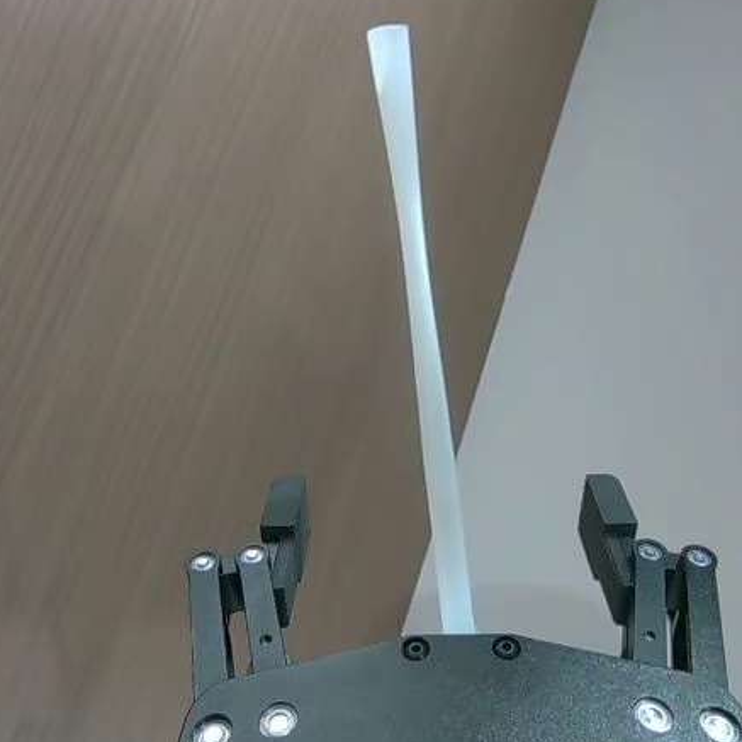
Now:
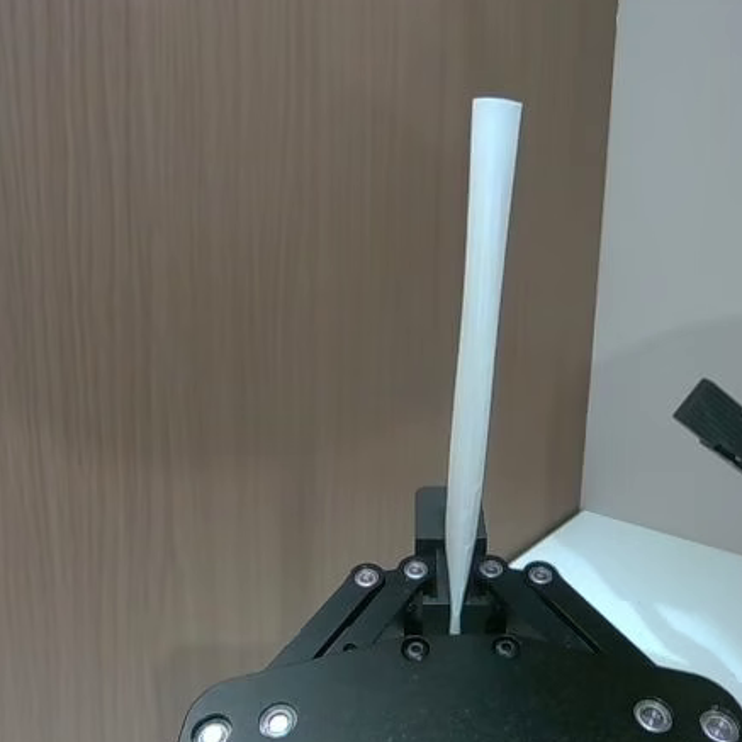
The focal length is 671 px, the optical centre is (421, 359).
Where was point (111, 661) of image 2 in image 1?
out of view
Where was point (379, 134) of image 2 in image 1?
[287, 339]
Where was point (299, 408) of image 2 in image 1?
[135, 560]
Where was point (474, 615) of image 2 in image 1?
moved
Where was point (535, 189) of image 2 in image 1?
[409, 414]
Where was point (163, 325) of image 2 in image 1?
[40, 452]
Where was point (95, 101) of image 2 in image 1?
[60, 255]
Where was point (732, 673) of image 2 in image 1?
out of view
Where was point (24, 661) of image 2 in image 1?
out of view
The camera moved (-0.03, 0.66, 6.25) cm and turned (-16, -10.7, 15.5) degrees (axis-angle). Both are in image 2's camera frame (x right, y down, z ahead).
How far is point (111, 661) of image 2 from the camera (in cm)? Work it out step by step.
Same point in image 1: out of view, so can't triangulate
Estimated depth ≈ 34.4 cm
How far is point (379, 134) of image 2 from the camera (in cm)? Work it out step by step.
Same point in image 1: (287, 339)
Lens distortion: small
With the camera's turn undone = (287, 339) rotated by (16, 10.7, -15.5) degrees = (384, 170)
Shift in y = 170 - 134 = 36 px
Pixels from centre = 170 - 359 = -189 px
Depth = (focal length · move down - pixels from centre · move ahead) / shift = (671 · 0.66 - (-189) · 6.25) / 36 = (442.86 - (-1181.25)) / 36 = 1624.11 / 36 = 45.1 cm
